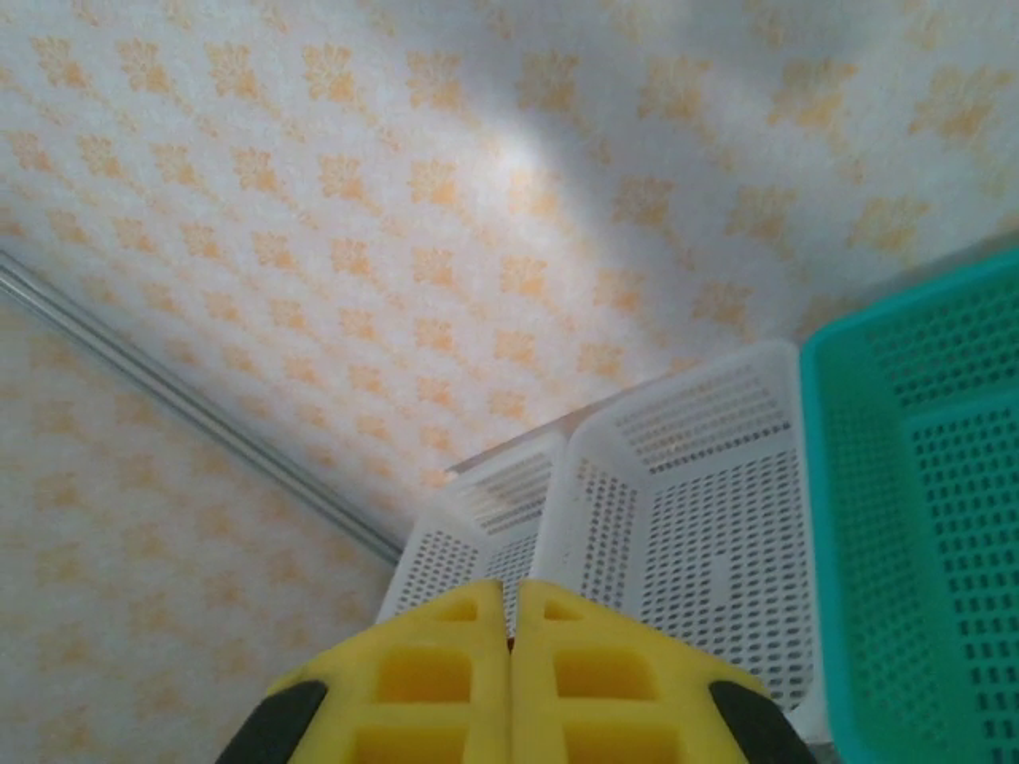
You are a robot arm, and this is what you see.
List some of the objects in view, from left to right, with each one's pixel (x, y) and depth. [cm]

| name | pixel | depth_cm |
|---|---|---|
| white plastic basket | [484, 524] | 85.2 |
| white plastic basket | [679, 506] | 65.4 |
| teal plastic basket | [911, 398] | 51.9 |

